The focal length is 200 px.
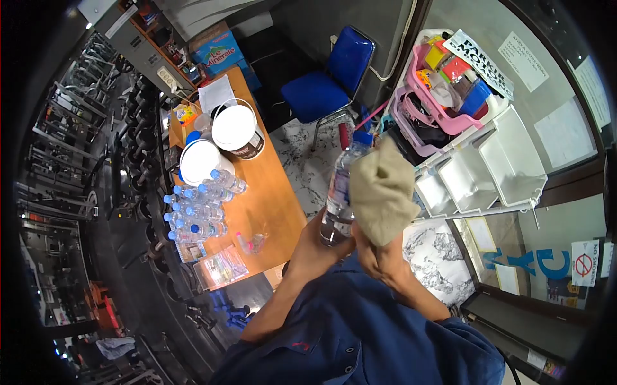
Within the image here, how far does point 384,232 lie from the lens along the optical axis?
0.23 meters

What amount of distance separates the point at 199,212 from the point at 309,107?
39.48 inches

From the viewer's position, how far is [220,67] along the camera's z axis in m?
1.36

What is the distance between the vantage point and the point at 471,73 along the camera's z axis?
38.9 centimetres

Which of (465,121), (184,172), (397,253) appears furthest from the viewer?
(184,172)

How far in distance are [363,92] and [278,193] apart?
120.2 centimetres

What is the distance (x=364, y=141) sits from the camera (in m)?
0.28

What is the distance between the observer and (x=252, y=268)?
0.82 m

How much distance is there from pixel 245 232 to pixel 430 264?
1618 millimetres

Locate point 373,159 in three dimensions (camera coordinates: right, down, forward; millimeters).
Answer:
(65, -40, 224)

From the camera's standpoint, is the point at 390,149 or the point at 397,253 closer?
the point at 390,149

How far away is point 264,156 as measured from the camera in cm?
90.3

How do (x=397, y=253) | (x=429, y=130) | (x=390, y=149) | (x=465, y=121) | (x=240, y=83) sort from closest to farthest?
(x=390, y=149) < (x=397, y=253) < (x=465, y=121) < (x=429, y=130) < (x=240, y=83)

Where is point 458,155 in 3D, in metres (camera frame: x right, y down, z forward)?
(0.779, -0.213, 0.886)

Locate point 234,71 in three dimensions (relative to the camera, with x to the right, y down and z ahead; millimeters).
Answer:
(-547, -807, 1036)

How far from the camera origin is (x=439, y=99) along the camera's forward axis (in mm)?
574

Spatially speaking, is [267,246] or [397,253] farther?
[267,246]

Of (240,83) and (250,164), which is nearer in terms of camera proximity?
(250,164)

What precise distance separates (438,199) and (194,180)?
1.44 meters

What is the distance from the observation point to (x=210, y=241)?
2.777 ft

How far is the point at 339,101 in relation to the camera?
133.2 centimetres

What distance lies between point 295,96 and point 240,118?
2.262 ft

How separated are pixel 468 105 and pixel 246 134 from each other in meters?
0.83
